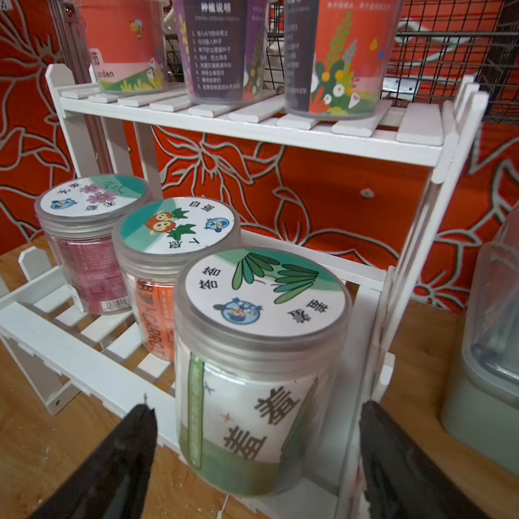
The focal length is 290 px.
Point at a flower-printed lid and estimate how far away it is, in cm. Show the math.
Position in the image: (262, 293)
Opposite edges: (185, 288), (346, 297)
Apparent size = √((346 − 185)² + (297 − 288)²) = 161 px
Real size ≈ 7.3 cm
Depth = focal length × real size / apparent size = 290 × 7.3 / 161 = 13.1 cm
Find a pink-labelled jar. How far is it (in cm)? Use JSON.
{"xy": [81, 208], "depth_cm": 21.1}
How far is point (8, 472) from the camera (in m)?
0.270
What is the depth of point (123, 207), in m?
0.214
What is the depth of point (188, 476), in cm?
27.0
